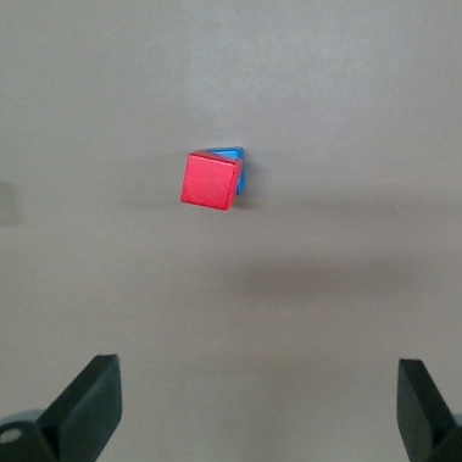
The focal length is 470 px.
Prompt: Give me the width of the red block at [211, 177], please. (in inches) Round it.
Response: My estimate is 2 inches.

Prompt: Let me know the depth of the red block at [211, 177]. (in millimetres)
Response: Maybe 457 millimetres.

